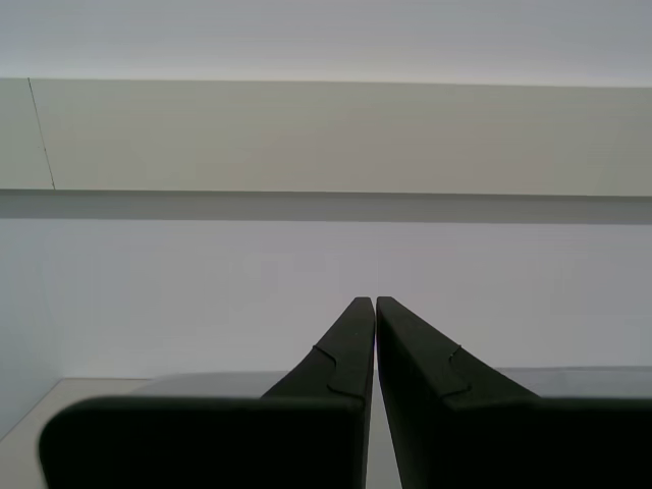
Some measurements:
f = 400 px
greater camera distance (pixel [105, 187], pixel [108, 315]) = pixel [108, 315]
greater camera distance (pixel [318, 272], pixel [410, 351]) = pixel [318, 272]
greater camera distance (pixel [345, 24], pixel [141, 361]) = pixel [141, 361]
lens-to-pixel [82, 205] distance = 51.7 cm
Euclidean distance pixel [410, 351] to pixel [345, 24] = 44.7 cm
